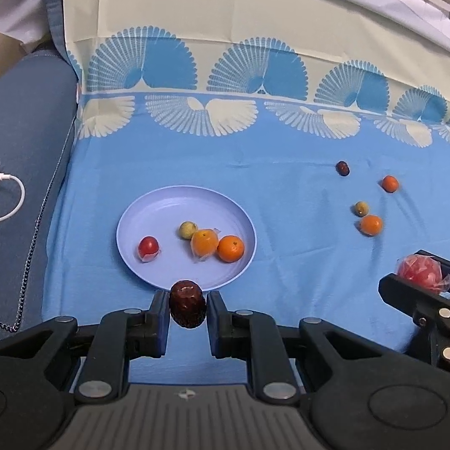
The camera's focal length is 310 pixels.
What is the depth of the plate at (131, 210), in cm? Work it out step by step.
True span ≈ 20.0 cm
Opposite edges: (116, 233), (256, 242)
Span in the image = √((256 − 116)² + (242 − 233)²) = 140 px
Depth = focal length × true span ÷ span in the image = 310 × 20.0 ÷ 140 = 44.3 cm
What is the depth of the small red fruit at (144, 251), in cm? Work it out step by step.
True span ≈ 3.4 cm
Opposite edges: (138, 258), (156, 240)
Span in the image = √((156 − 138)² + (258 − 240)²) = 25 px
Depth = focal length × true span ÷ span in the image = 310 × 3.4 ÷ 25 = 42.2 cm
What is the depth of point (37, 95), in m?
0.51
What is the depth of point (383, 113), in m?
0.80
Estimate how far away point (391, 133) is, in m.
0.73
